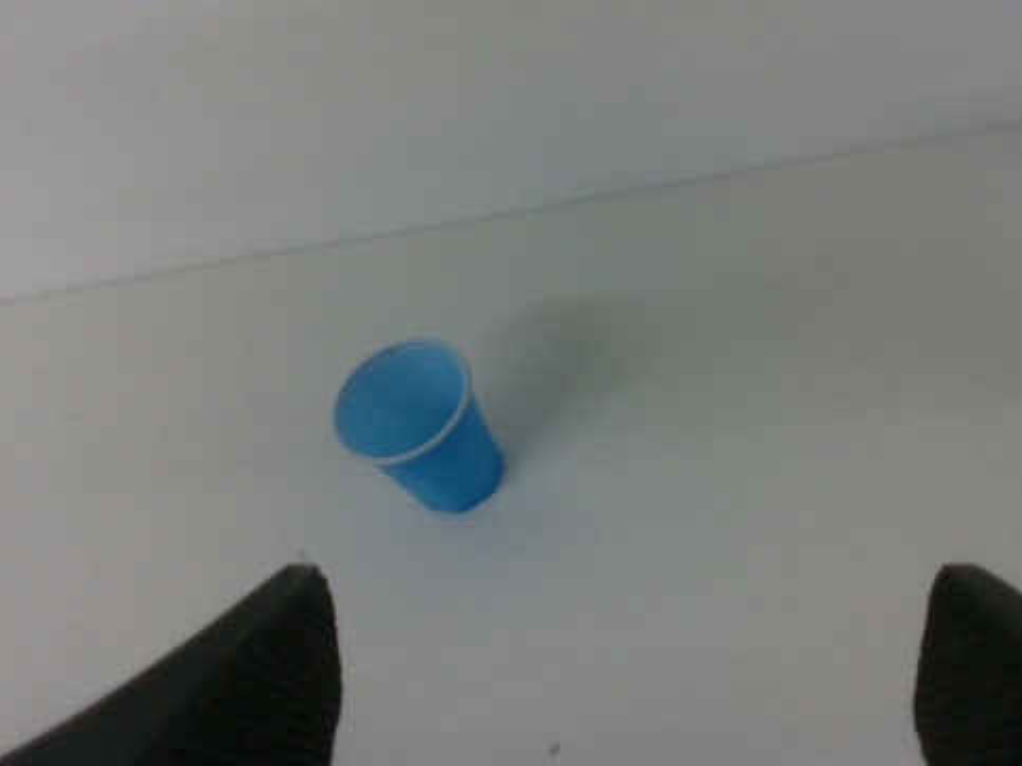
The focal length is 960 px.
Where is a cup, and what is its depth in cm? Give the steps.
Location: (409, 418)
Endpoints: (385, 350), (443, 510)
Apparent size = sqrt((443 - 385)^2 + (510 - 350)^2) = 170 px
Real size: about 8.7 cm
Distance from the camera = focal length * real size / apparent size = 960 * 8.7 / 170 = 49.1 cm
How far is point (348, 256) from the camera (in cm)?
66.1
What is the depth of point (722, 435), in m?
0.485
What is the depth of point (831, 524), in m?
0.439
